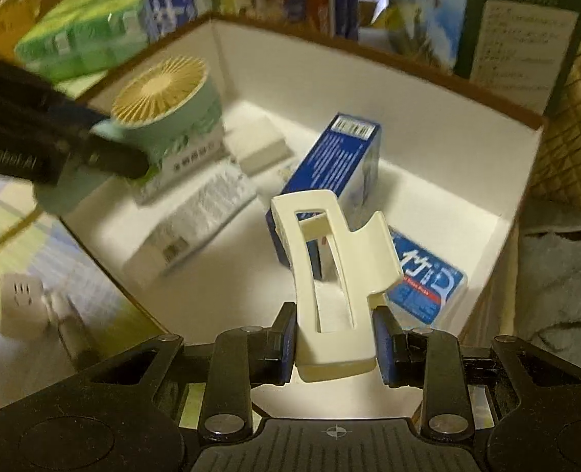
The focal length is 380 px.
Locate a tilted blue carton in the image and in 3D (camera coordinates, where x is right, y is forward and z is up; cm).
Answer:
(337, 170), at (3.3, 26.9, 4.6)

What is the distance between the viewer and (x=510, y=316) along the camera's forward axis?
0.852 feet

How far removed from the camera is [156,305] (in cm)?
29.7

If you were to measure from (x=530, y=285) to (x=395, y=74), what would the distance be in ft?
1.158

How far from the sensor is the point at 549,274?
0.432 metres

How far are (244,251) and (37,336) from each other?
20.9cm

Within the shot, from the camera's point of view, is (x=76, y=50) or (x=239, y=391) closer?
(x=239, y=391)

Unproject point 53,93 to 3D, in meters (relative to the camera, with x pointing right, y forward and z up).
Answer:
(-0.146, 0.188, 0.083)

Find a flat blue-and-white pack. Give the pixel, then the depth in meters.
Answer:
(429,283), 0.248 meters

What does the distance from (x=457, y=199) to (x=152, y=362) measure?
308mm

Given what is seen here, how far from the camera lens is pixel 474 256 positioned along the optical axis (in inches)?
11.35

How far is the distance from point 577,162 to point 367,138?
1.344ft

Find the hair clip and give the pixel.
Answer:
(332,273)

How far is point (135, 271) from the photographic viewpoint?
31.1cm

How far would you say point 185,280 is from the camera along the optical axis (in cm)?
30.7

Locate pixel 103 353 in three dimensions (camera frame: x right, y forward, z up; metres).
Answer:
(-0.157, 0.282, -0.098)

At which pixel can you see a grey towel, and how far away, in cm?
[567, 278], 42.6 cm

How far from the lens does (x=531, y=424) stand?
0.050 metres

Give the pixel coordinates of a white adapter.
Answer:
(23, 303)

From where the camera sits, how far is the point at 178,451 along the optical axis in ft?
0.169

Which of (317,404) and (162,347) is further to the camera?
(317,404)

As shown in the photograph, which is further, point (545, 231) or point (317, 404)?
point (545, 231)
